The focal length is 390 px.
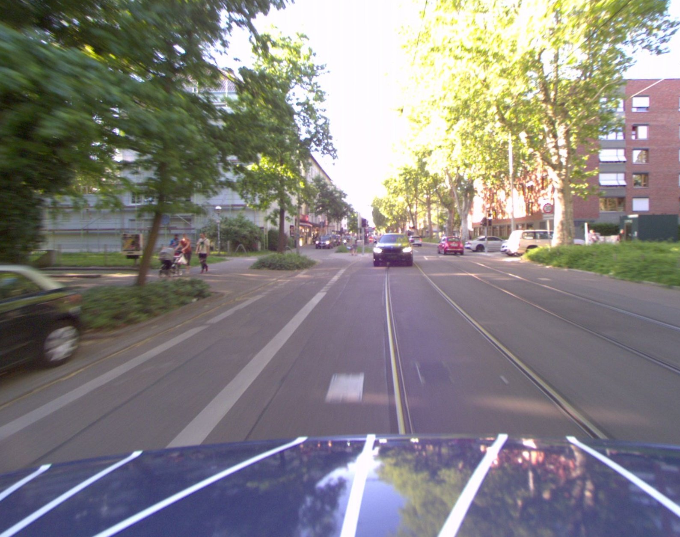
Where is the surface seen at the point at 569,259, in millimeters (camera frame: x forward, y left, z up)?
(17409, -10912, 415)

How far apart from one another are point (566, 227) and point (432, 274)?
1112 centimetres

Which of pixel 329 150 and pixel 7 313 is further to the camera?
pixel 329 150

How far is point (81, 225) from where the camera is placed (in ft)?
124

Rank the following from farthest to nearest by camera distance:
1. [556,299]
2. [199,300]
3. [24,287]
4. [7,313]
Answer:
[199,300]
[556,299]
[24,287]
[7,313]

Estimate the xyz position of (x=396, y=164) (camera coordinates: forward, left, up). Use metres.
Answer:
(72.39, -11.47, 20.05)

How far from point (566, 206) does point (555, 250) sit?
348 cm

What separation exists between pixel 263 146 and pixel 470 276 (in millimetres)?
8981

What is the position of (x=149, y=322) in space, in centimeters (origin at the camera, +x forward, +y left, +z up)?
(827, 372, -105)

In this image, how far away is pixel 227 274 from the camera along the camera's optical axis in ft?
57.7

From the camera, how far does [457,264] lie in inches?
791

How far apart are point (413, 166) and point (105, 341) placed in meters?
51.8

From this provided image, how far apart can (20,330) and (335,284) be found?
31.4ft

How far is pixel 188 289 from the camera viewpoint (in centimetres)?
1111

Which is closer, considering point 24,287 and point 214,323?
point 24,287

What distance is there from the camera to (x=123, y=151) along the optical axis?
282 inches

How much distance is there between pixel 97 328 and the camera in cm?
729

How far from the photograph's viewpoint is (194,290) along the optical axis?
10.8m

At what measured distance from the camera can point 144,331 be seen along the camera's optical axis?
7.76 m

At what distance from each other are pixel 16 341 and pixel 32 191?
9.23 meters

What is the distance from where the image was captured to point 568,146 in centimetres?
2035

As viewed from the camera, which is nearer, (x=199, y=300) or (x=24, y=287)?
(x=24, y=287)

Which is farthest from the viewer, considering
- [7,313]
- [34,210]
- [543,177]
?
[543,177]
